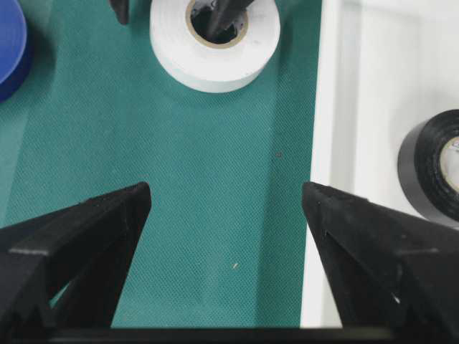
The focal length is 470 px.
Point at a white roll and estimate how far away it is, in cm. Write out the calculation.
Location: (206, 66)
Endpoints: (152, 46), (276, 46)
Size in the image = 276 - 152 = 124 px
Real size ≈ 7.2 cm
Depth = focal length · real size / size in the image = 470 · 7.2 / 124 = 27.3 cm
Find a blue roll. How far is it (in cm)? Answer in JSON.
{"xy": [15, 44], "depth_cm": 25.0}
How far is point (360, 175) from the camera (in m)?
0.284
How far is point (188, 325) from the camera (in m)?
0.251
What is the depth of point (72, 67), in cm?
26.7
